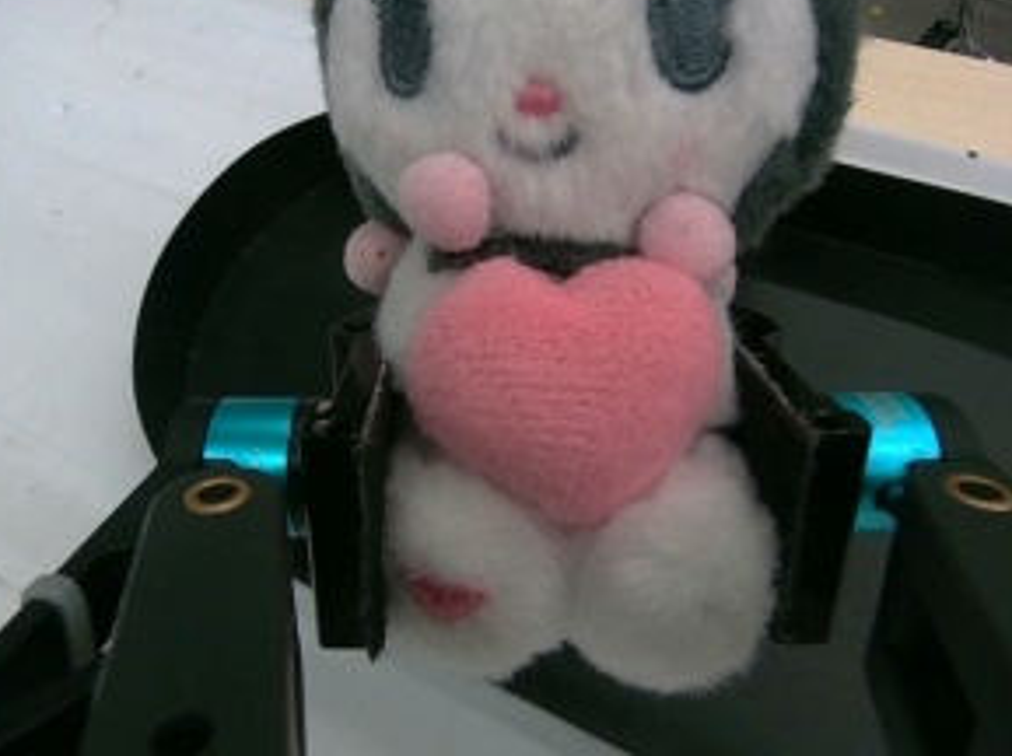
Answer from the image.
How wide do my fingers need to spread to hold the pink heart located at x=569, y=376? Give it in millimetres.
28 millimetres.

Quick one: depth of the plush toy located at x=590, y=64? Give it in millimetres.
73 millimetres.

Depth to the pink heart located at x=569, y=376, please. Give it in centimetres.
7.3 centimetres.

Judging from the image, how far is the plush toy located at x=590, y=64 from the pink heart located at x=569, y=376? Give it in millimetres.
30 millimetres.

